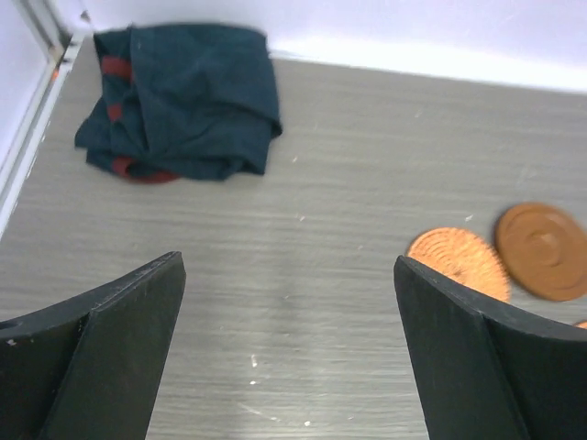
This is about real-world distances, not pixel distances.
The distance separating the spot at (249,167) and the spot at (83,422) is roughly 31.4 cm.
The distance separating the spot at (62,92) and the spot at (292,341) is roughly 38.4 cm.
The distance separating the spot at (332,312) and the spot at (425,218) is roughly 14.6 cm.
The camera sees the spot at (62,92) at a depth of 41.4 cm.
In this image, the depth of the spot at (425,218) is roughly 38.5 cm.
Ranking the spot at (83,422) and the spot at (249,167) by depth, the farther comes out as the spot at (249,167).
